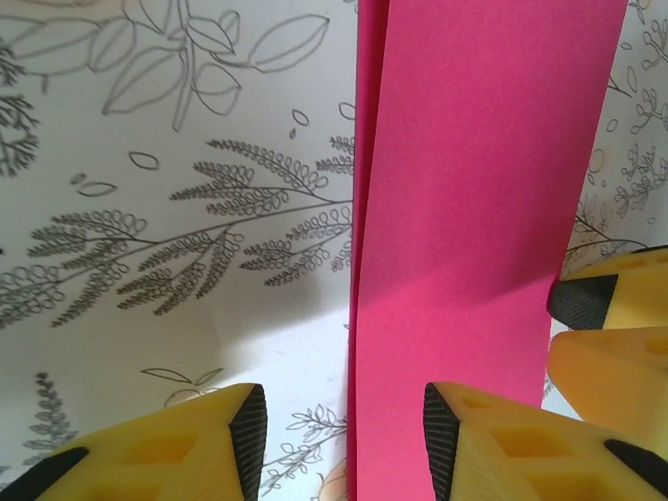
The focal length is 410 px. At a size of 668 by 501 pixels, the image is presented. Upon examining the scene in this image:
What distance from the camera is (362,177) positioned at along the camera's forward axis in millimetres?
105

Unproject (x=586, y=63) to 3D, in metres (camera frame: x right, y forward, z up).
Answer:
(0.082, 0.133, 0.062)

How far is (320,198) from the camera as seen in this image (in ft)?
0.332

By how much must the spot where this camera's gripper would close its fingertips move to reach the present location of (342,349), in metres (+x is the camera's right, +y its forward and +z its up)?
(0.000, 0.024, 0.006)

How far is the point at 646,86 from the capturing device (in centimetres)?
15.2

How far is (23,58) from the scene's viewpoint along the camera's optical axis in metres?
0.068

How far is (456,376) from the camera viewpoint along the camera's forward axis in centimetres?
14.5

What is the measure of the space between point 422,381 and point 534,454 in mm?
68

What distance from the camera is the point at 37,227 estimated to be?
7.5 cm

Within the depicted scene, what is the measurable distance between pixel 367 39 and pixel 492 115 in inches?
1.82

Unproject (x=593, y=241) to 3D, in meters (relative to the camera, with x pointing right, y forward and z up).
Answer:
(0.104, 0.165, 0.004)

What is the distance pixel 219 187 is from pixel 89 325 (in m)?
0.039

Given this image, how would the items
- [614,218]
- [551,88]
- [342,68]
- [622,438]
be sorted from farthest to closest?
[614,218]
[551,88]
[342,68]
[622,438]

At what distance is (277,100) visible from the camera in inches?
3.52

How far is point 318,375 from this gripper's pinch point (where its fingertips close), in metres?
0.024

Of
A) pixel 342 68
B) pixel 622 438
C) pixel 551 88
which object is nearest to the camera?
pixel 622 438

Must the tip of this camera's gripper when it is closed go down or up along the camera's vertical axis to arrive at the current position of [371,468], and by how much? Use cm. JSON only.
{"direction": "down", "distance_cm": 3.9}

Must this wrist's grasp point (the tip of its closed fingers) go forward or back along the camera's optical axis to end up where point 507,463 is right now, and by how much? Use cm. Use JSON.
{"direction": "back", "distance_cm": 3.5}

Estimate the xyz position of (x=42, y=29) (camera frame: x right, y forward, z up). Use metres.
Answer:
(-0.050, 0.068, 0.037)

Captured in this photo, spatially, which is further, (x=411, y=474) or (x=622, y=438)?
(x=411, y=474)

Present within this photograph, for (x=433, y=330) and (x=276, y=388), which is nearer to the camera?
(x=276, y=388)

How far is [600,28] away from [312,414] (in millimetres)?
153

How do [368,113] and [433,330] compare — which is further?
[433,330]

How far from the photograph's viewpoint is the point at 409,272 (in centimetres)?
12.1

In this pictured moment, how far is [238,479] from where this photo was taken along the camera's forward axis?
0.235 ft

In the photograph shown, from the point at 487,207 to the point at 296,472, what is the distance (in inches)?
3.98

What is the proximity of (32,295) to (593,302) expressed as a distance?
17.4 centimetres
